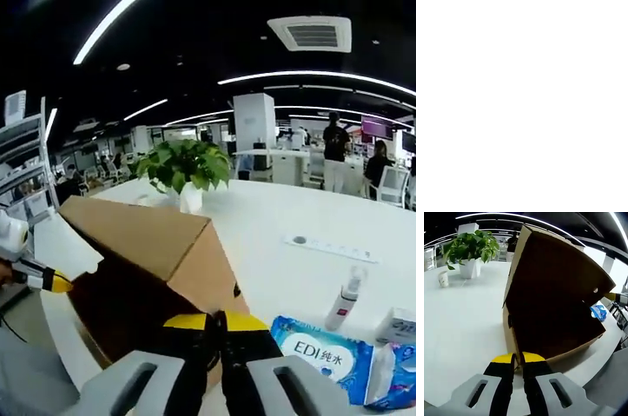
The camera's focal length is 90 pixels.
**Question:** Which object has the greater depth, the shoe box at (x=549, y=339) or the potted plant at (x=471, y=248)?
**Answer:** The potted plant.

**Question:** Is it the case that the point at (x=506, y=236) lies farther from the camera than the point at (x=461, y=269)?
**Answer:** Yep.

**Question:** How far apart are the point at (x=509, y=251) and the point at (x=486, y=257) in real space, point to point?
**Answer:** Around 256.0 cm.

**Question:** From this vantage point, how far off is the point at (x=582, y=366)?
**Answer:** Around 19.7 cm.

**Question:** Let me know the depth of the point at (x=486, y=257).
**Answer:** Around 33.2 cm.

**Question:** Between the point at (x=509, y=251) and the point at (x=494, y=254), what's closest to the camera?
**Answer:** The point at (x=494, y=254).

